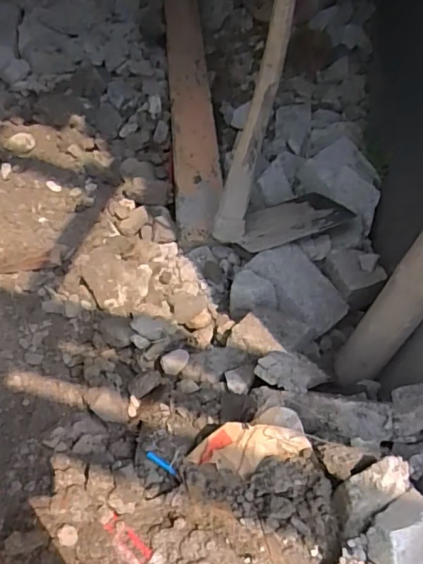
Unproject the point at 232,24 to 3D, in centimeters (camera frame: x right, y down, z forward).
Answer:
(6.8, -94.0, 193.6)

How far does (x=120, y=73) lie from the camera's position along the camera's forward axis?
1.612 metres

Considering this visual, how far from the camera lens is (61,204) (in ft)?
3.595

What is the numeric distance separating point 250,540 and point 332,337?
1.798 ft

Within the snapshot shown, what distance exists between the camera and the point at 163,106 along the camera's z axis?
4.622 ft

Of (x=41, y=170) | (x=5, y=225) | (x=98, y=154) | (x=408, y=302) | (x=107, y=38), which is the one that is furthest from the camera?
(x=107, y=38)

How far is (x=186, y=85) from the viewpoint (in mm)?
1495

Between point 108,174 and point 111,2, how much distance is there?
0.963 metres

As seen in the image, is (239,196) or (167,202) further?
(167,202)

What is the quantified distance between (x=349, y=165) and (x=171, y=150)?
1.448ft

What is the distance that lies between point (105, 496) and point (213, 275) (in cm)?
54.9

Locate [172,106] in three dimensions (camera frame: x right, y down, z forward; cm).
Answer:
(-11.3, -48.1, 142.0)

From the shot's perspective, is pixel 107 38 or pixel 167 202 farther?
pixel 107 38

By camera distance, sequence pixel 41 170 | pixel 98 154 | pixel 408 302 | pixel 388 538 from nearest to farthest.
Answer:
pixel 388 538 → pixel 408 302 → pixel 41 170 → pixel 98 154

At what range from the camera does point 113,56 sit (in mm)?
1620

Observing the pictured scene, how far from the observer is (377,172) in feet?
4.291

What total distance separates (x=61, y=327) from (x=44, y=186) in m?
0.418

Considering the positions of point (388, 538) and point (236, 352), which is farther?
point (236, 352)

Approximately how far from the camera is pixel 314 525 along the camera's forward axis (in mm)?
578

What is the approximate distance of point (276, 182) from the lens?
123.8 centimetres

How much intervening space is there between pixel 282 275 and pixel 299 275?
0.040 metres

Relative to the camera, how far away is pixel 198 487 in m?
0.599

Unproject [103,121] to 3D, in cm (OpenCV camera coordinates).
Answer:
(-28.2, -41.4, 131.0)
